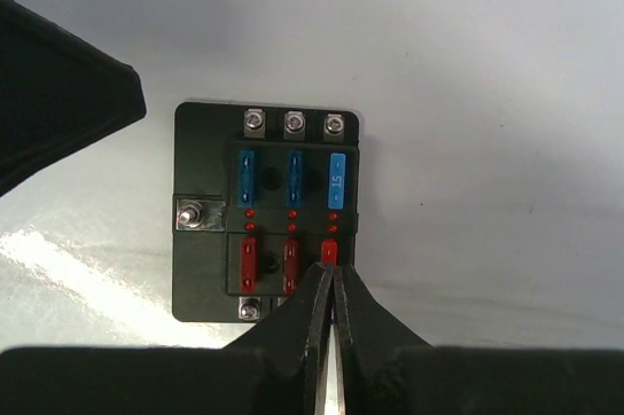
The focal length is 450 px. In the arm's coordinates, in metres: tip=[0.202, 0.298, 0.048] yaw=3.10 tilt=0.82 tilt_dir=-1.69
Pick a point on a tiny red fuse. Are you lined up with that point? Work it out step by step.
Tiny red fuse: pixel (289, 245)
Where the gripper would land if it went straight down: (319, 257)
Gap right in the image ≈ -0.011 m
Gap up in the image ≈ 0.008 m
Image right, in the arm's axes = (cos(yaw), sin(yaw)) = (cos(3.10), sin(3.10)) = (-0.999, 0.042)
Image up, in the arm's axes = (-sin(yaw), cos(yaw)) = (-0.042, -0.999)
Move = gap right * image right + gap up * image up = -0.011 * (-0.999, 0.042) + 0.008 * (-0.042, -0.999) = (0.011, -0.008) m
Target = tip + move = (0.202, 0.298) + (0.011, -0.008) = (0.213, 0.290) m
Length of the move = sqrt(0.011^2 + (-0.008)^2) = 0.014 m
Lined up (within 0.02 m)? 0.014 < 0.02, so yes
